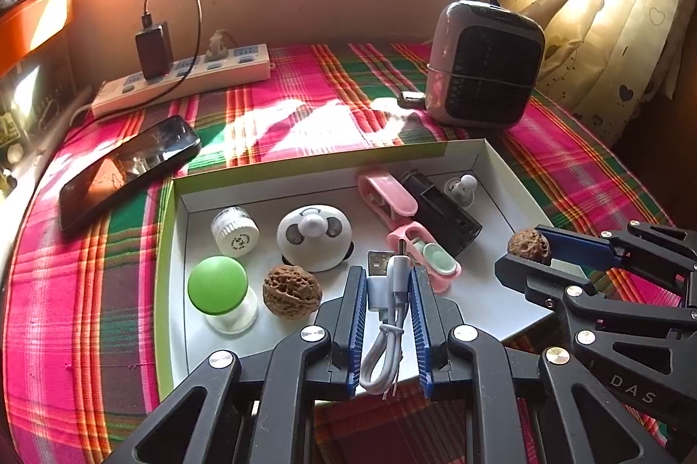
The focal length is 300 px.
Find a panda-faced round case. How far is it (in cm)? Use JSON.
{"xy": [315, 238], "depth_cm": 17.1}
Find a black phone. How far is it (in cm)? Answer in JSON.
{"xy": [128, 171], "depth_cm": 19.0}
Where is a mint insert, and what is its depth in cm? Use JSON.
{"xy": [440, 259], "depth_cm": 17.0}
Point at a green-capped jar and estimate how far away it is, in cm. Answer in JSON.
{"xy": [217, 290], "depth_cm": 12.6}
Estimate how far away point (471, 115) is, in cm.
29.2
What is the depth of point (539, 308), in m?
0.178
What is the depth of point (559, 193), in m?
0.269
